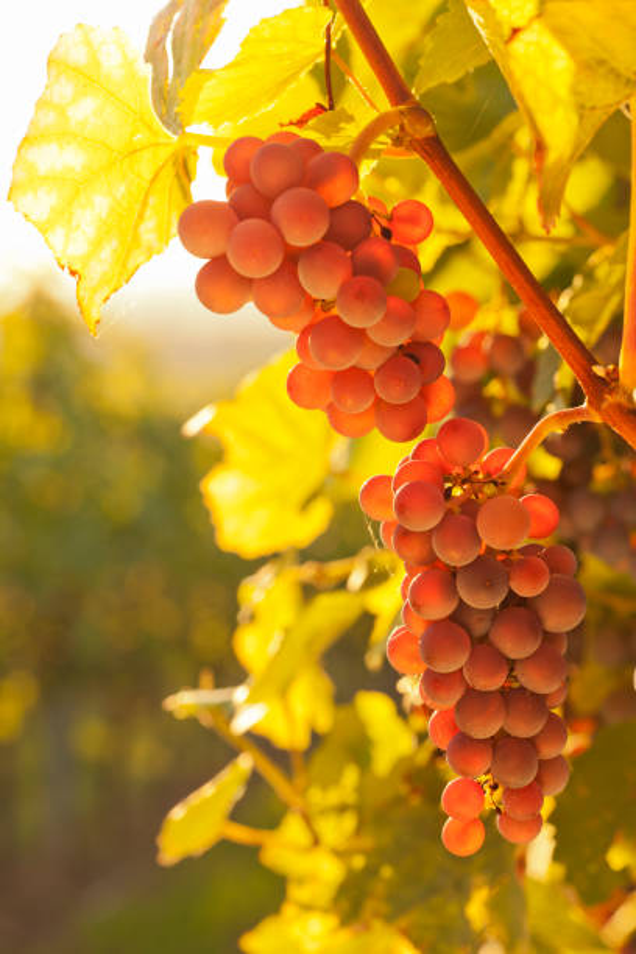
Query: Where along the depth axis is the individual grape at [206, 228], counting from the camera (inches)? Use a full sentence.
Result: From where the picture was taken, the individual grape at [206, 228] is about 17.8 in away.
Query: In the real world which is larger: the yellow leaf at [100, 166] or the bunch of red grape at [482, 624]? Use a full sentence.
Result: In actual size, the bigger of the bunch of red grape at [482, 624] and the yellow leaf at [100, 166] is the bunch of red grape.
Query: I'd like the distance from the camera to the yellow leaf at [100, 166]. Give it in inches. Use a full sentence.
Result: Along the camera's viewing axis, the yellow leaf at [100, 166] is 20.2 in out.
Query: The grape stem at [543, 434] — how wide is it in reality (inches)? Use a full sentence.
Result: Measured across, the grape stem at [543, 434] comes to 0.2 in.
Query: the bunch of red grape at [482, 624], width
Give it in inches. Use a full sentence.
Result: A gripper closing on the bunch of red grape at [482, 624] needs an opening of about 2.2 in.
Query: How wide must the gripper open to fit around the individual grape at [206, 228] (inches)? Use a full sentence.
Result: The breadth of the individual grape at [206, 228] is about 0.7 in.
